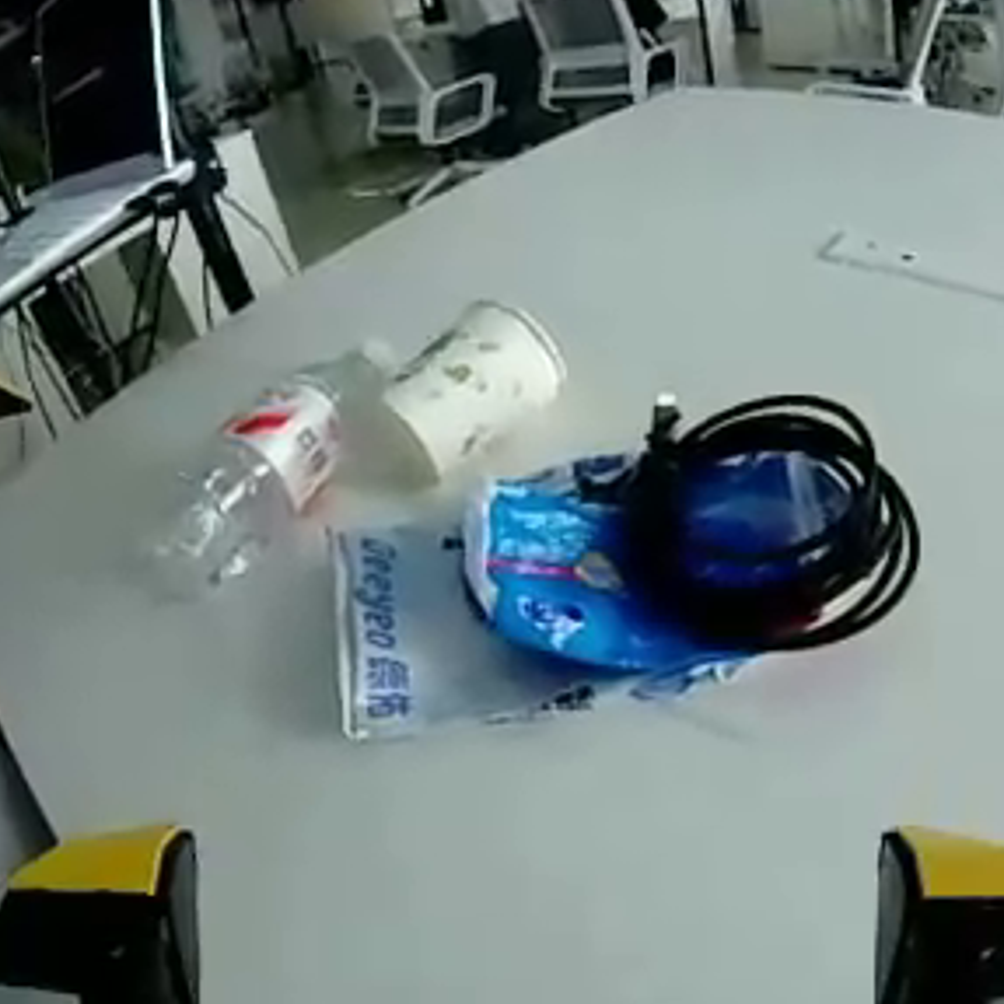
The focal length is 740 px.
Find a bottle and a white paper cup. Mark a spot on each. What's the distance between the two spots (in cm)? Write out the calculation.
Bottle: pixel (278, 453), depth: about 33.7 cm
White paper cup: pixel (495, 372), depth: about 34.0 cm
Difference across the image: about 10.9 cm
Depth difference = 34.0 - 33.7 = 0.3 cm
Straight-line distance = sqrt(difference across the image^2 + depth difference^2) = sqrt(10.9^2 + 0.3^2) = 10.9 cm
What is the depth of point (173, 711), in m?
0.283
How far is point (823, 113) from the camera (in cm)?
80.2
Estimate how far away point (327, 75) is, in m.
4.330
